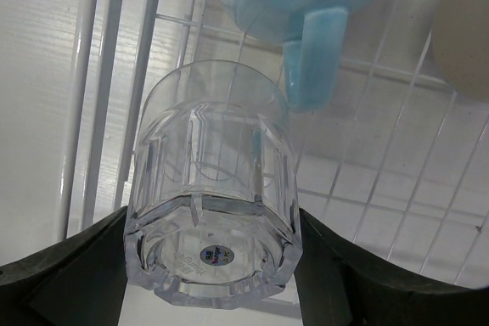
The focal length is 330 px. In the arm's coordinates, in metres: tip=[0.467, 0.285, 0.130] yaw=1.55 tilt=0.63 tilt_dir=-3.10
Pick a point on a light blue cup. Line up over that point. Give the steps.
Light blue cup: pixel (302, 6)
Where the gripper would land: (212, 215)
Offset right in the picture ≈ 0.031 m
Offset up in the picture ≈ 0.081 m
Picture right, in the arm's axes = (cos(yaw), sin(yaw)) = (cos(1.55), sin(1.55)) = (0.021, 1.000)
Picture up, in the arm's axes = (-sin(yaw), cos(yaw)) = (-1.000, 0.021)
Move = offset right · picture right + offset up · picture up = 0.031 · (0.021, 1.000) + 0.081 · (-1.000, 0.021) = (-0.080, 0.033) m
Target = tip + move = (0.467, 0.285) + (-0.080, 0.033) = (0.387, 0.318) m
Distance to move = √((-0.080)² + 0.033²) = 0.087 m
Lined up already (within 0.02 m)? 0.087 ≥ 0.02, so no
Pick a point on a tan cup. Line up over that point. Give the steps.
Tan cup: pixel (465, 31)
Where the gripper would land: (212, 215)
Offset right in the picture ≈ 0.125 m
Offset up in the picture ≈ 0.084 m
Picture right, in the arm's axes = (cos(yaw), sin(yaw)) = (cos(1.55), sin(1.55)) = (0.021, 1.000)
Picture up, in the arm's axes = (-sin(yaw), cos(yaw)) = (-1.000, 0.021)
Move = offset right · picture right + offset up · picture up = 0.125 · (0.021, 1.000) + 0.084 · (-1.000, 0.021) = (-0.081, 0.127) m
Target = tip + move = (0.467, 0.285) + (-0.081, 0.127) = (0.386, 0.412) m
Distance to move = √((-0.081)² + 0.127²) = 0.151 m
Lined up already (within 0.02 m)? 0.151 ≥ 0.02, so no
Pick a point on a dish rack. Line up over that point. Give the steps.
Dish rack: pixel (103, 98)
Where the gripper would land: (212, 215)
Offset right in the picture ≈ -0.090 m
Offset up in the picture ≈ 0.048 m
Picture right, in the arm's axes = (cos(yaw), sin(yaw)) = (cos(1.55), sin(1.55)) = (0.021, 1.000)
Picture up, in the arm's axes = (-sin(yaw), cos(yaw)) = (-1.000, 0.021)
Move = offset right · picture right + offset up · picture up = -0.090 · (0.021, 1.000) + 0.048 · (-1.000, 0.021) = (-0.050, -0.089) m
Target = tip + move = (0.467, 0.285) + (-0.050, -0.089) = (0.417, 0.196) m
Distance to move = √((-0.050)² + (-0.089)²) = 0.102 m
Lined up already (within 0.02 m)? 0.102 ≥ 0.02, so no
